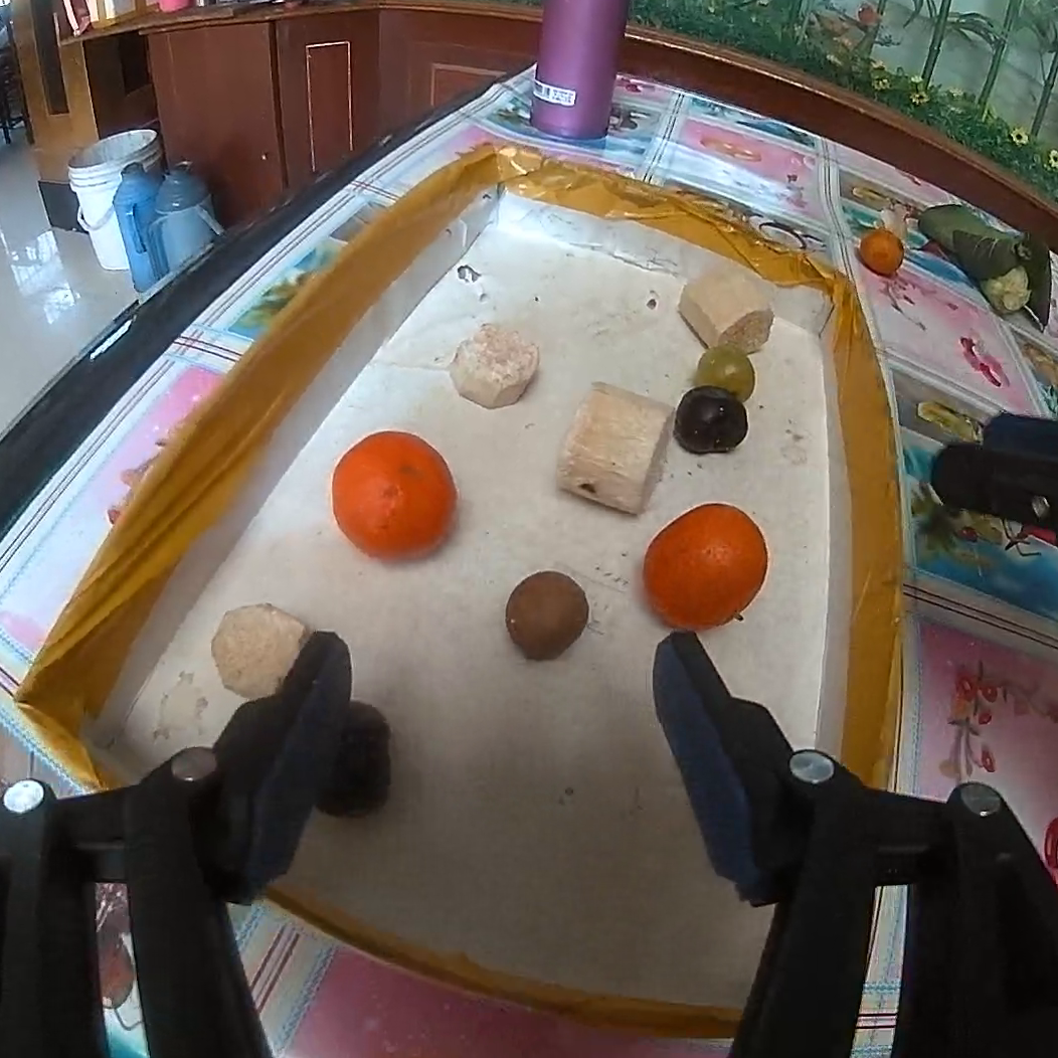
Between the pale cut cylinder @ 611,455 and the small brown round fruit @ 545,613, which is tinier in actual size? The small brown round fruit.
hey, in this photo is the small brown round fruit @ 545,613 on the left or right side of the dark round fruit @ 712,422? Left.
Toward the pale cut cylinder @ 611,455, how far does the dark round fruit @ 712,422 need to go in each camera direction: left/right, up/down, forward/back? 4.1 cm to the left, then 1.3 cm down, then 2.9 cm back.
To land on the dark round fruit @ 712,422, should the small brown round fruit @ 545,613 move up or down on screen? Up.
